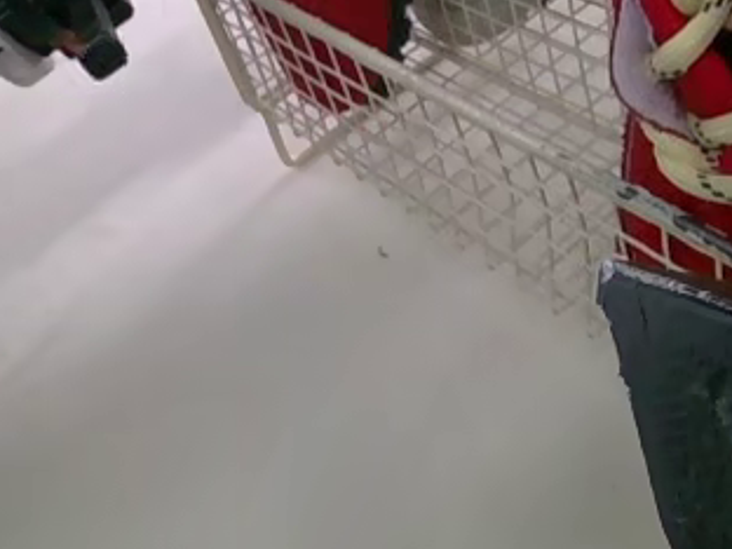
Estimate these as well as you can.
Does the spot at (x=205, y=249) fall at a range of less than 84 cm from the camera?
Yep
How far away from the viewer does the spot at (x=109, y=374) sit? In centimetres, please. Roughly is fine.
35 cm
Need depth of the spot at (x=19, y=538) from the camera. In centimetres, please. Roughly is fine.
31 cm
